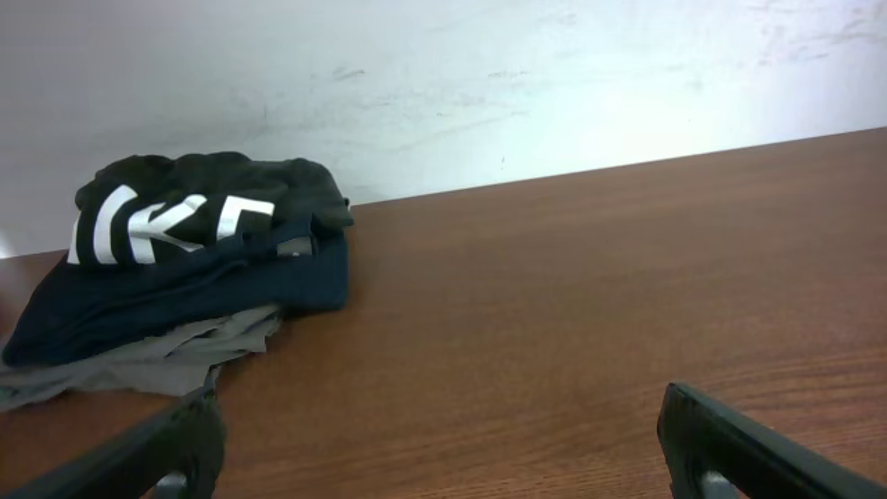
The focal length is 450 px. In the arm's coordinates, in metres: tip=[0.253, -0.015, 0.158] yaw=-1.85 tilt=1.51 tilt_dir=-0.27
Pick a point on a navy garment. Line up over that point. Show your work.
Navy garment: pixel (180, 290)
Where the gripper would land: below the picture
Offset right in the picture ≈ -0.221 m
Offset up in the picture ≈ 0.225 m
Picture right, in the arm's axes = (cos(yaw), sin(yaw)) = (cos(-1.85), sin(-1.85)) = (-0.276, -0.961)
Picture up, in the arm's axes = (-sin(yaw), cos(yaw)) = (0.961, -0.276)
Move = offset right × picture right + offset up × picture up = -0.221 × (-0.276, -0.961) + 0.225 × (0.961, -0.276) = (0.277, 0.150) m
Goal = tip + move = (0.253, -0.015) + (0.277, 0.150) = (0.530, 0.135) m
Distance to move = √(0.277² + 0.150²) = 0.315 m
Lined up already (within 0.02 m)? 0.315 ≥ 0.02, so no
